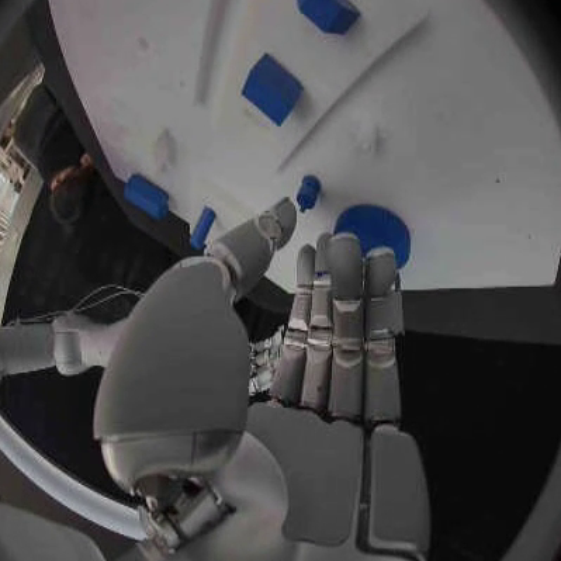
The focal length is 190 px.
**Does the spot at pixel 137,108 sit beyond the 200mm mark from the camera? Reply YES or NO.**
NO.

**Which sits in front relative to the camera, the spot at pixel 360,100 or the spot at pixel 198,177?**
The spot at pixel 360,100.

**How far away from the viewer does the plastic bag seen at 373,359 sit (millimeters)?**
I can't see the plastic bag here.

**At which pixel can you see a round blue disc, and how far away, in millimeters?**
374,229, 125mm

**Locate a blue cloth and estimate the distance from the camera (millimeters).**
There isn't a blue cloth in this view.

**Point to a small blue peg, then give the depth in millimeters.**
308,190, 119mm

